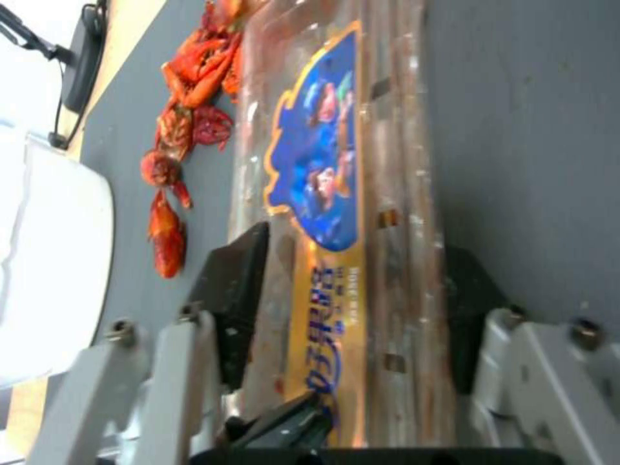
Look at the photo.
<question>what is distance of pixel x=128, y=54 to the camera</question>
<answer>The depth is 42.0 cm.</answer>
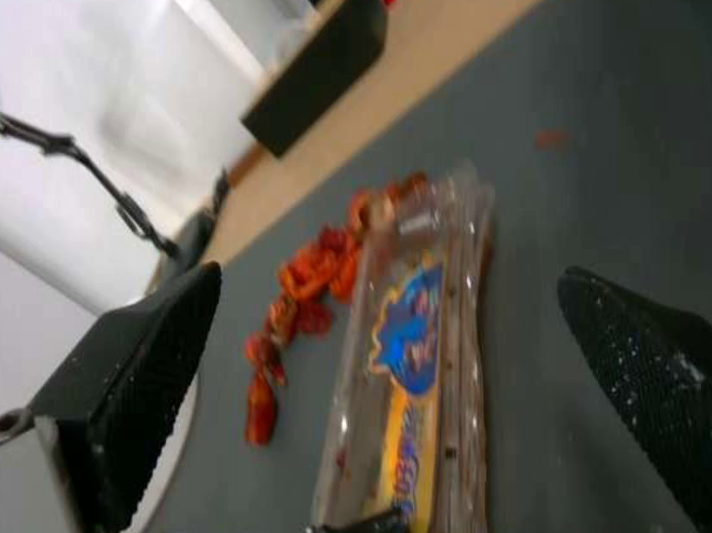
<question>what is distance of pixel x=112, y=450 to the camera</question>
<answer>The depth is 7.4 cm.</answer>
